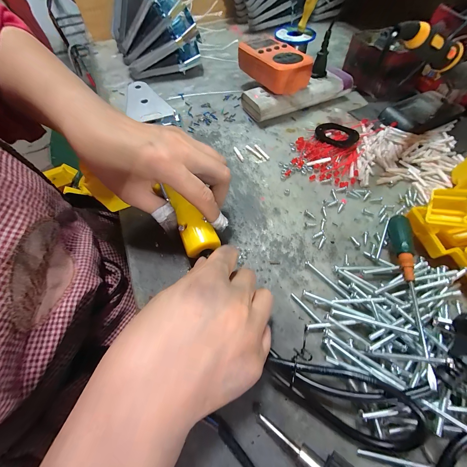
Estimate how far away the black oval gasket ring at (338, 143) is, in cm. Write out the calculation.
Edges: (315, 128), (357, 142)
Physical span across the view ≈ 6.2 cm
Span in pixels = √((357 − 315)² + (142 − 128)²) = 44 px
Focal length ≈ 200 px
Distance from the camera = focal length × physical span ÷ span in pixels = 200 × 6.2 ÷ 44 = 28.2 cm
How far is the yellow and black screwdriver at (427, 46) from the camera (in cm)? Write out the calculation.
Edges: (396, 25), (459, 63)
Physical span across the view ≈ 6.9 cm
Span in pixels = √((459 − 396)² + (63 − 25)²) = 74 px
Distance from the camera = focal length × physical span ÷ span in pixels = 200 × 6.9 ÷ 74 = 18.6 cm
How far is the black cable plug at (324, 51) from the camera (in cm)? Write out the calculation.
Edges: (333, 20), (324, 77)
Physical span across the view ≈ 8.5 cm
Span in pixels = √((333 − 324)² + (77 − 20)²) = 58 px
Distance from the camera = focal length × physical span ÷ span in pixels = 200 × 8.5 ÷ 58 = 29.3 cm
